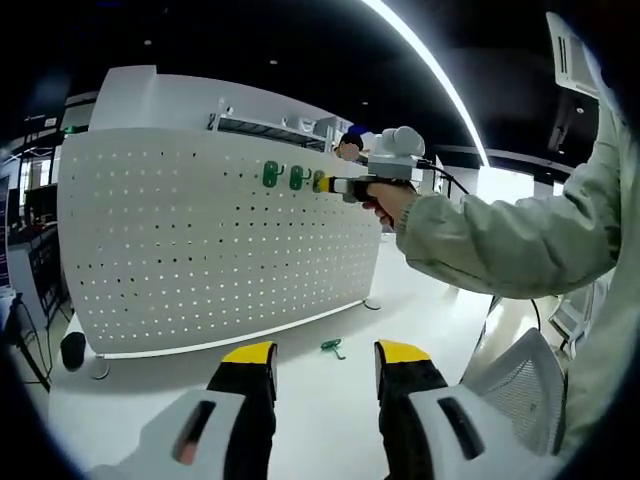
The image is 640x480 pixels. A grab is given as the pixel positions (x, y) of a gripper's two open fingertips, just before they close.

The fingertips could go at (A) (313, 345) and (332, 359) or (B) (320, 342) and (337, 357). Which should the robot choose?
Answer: B

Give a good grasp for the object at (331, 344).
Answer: [[316, 341], [346, 351]]

